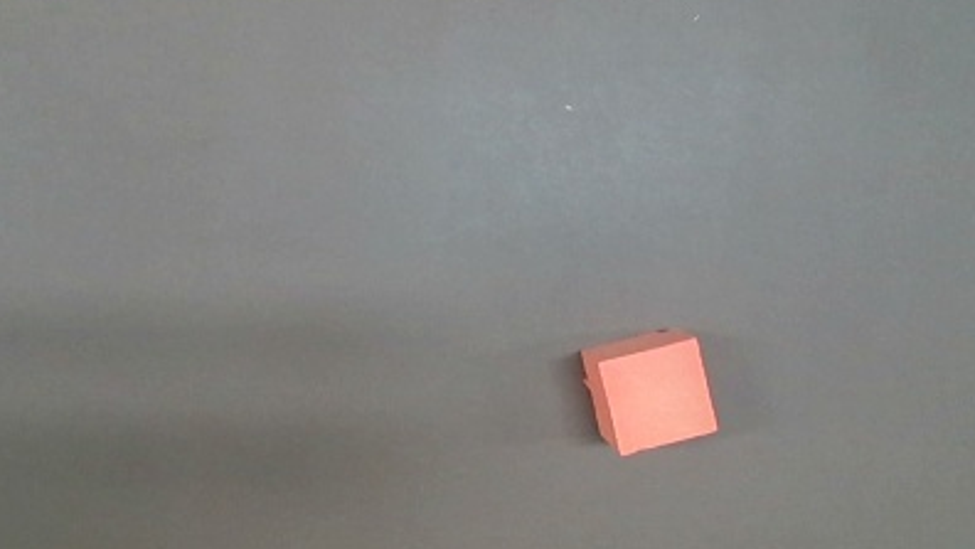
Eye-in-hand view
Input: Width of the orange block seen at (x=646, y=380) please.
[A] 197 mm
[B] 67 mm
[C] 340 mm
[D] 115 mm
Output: B
